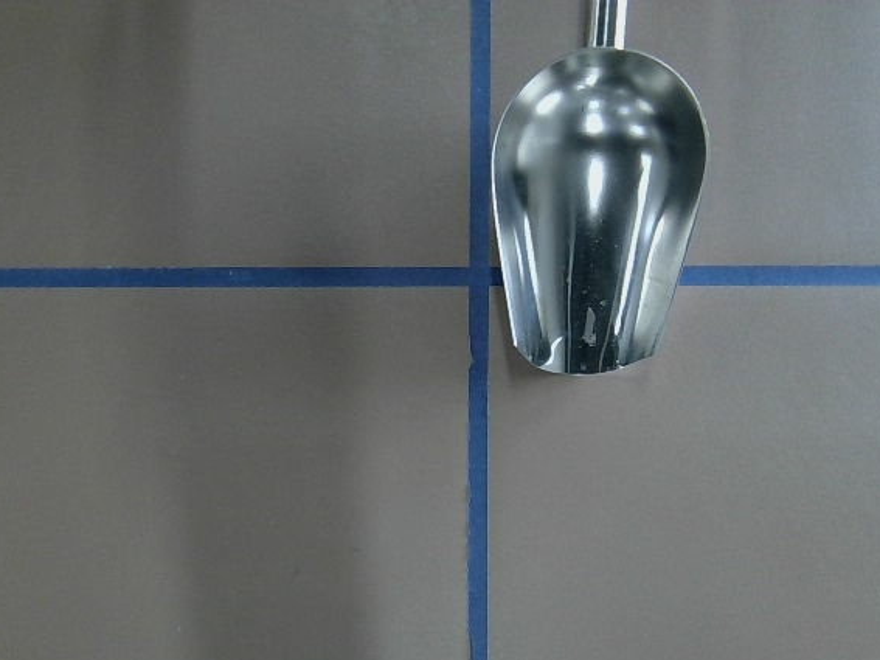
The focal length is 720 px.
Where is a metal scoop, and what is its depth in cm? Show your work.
Pixel: (598, 210)
Endpoints: (491, 187), (700, 187)
Size in pixels = 700 − 491 = 209 px
Real size ≈ 9.5 cm
Depth = focal length × real size / size in pixels = 720 × 9.5 / 209 = 32.7 cm
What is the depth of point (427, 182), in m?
0.364
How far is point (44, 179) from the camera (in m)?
0.367
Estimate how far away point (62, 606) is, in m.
0.366
